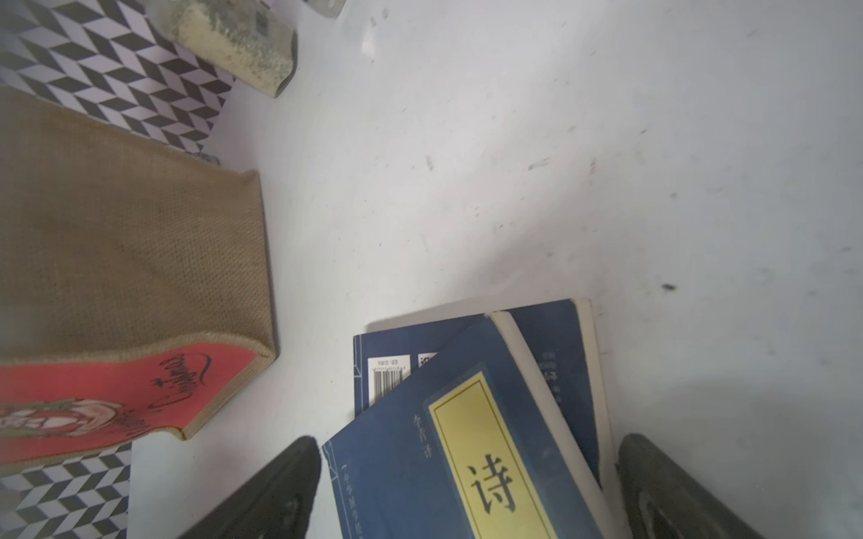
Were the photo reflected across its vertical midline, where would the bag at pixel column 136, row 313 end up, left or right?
Right

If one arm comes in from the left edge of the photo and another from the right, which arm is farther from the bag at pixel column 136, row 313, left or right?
Right

